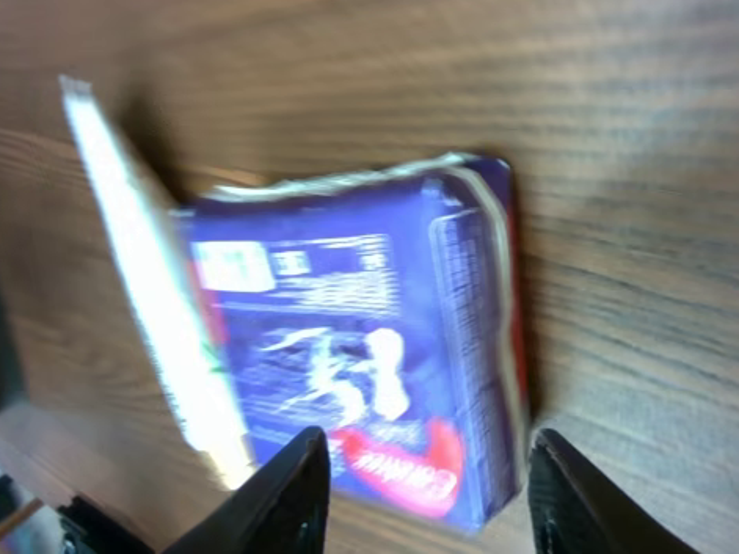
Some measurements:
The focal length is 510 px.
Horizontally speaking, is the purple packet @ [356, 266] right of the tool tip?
no

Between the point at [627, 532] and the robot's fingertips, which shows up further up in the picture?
the robot's fingertips

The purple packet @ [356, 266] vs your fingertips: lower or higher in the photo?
higher

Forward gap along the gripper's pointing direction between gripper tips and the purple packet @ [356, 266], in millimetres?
74 mm

